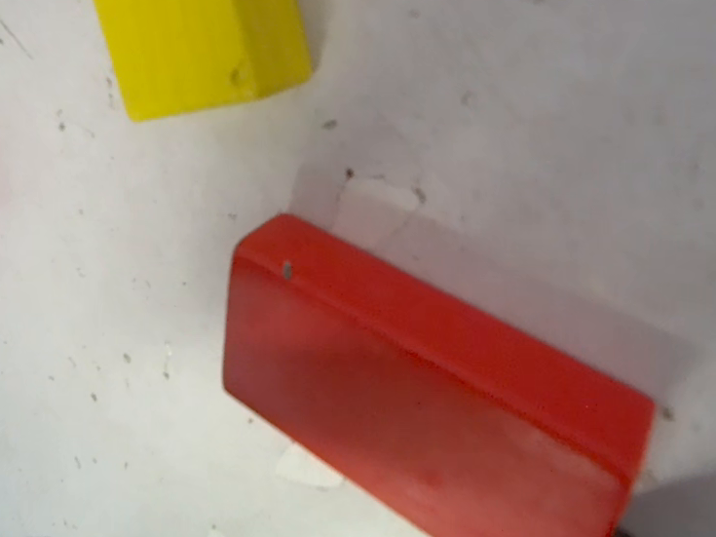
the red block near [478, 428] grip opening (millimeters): 31
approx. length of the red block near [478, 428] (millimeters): 61
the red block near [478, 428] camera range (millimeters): 85
